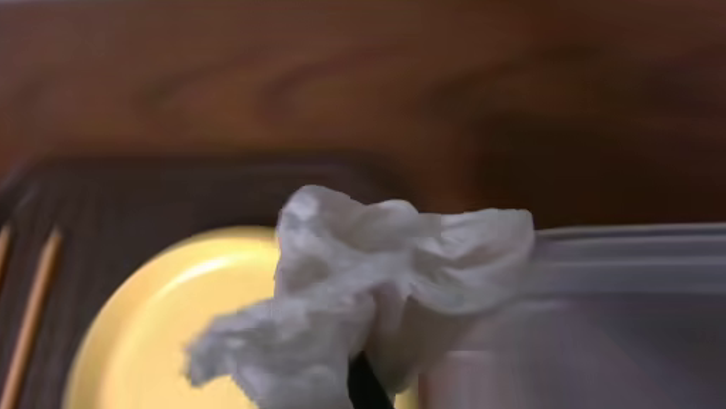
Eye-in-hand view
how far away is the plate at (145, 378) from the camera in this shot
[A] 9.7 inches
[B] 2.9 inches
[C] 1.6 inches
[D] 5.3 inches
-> A
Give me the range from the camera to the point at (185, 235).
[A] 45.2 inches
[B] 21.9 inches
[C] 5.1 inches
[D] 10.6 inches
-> D
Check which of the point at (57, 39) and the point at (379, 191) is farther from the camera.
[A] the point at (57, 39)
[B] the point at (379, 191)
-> A
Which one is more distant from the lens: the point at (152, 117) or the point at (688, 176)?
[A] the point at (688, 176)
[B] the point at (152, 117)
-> B
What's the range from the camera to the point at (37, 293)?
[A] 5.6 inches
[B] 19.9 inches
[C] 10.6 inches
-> C
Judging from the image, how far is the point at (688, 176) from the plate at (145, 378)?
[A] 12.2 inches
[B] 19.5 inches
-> A
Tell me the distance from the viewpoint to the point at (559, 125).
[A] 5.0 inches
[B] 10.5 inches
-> B
